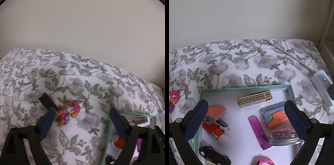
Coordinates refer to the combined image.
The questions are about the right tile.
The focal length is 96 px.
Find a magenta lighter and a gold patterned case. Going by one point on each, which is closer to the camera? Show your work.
Magenta lighter: at (258, 130), depth ≈ 17.7 cm
Gold patterned case: at (255, 98), depth ≈ 21.7 cm
Compare the depths: 17.7 < 21.7
Answer: magenta lighter
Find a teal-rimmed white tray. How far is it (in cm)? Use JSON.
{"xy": [243, 88], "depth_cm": 22.2}
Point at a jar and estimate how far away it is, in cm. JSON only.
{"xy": [283, 136], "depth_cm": 12.2}
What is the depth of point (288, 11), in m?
0.293
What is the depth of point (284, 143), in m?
0.114
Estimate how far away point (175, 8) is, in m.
0.269
